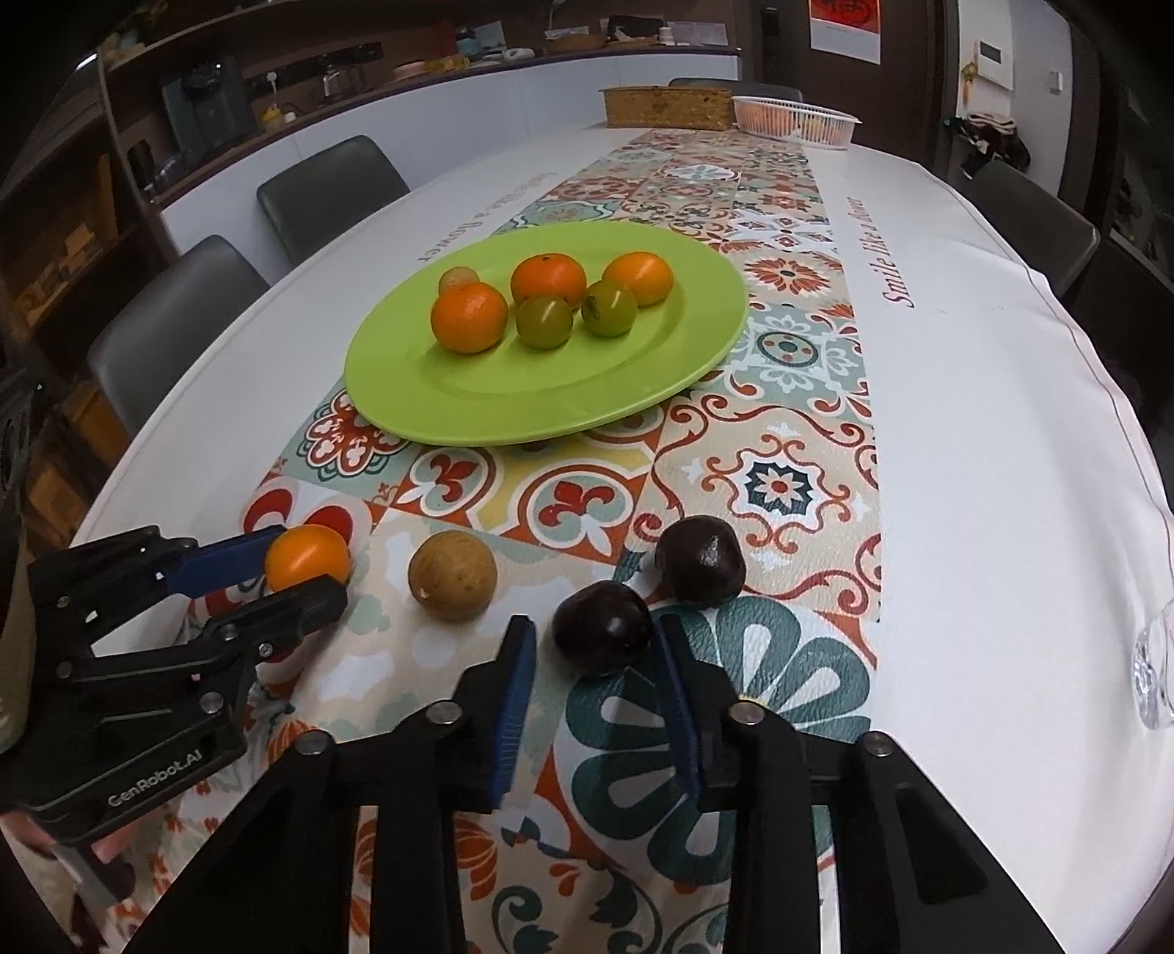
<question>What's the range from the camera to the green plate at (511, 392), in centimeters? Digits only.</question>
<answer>19.8</answer>
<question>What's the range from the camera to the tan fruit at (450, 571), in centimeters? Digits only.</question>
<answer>12.9</answer>
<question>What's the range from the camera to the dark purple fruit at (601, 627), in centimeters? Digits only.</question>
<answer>11.7</answer>
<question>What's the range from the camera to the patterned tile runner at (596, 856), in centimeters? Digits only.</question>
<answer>9.8</answer>
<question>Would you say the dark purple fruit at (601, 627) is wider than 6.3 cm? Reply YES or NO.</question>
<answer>NO</answer>
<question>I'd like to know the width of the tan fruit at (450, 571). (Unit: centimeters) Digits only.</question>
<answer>2.8</answer>
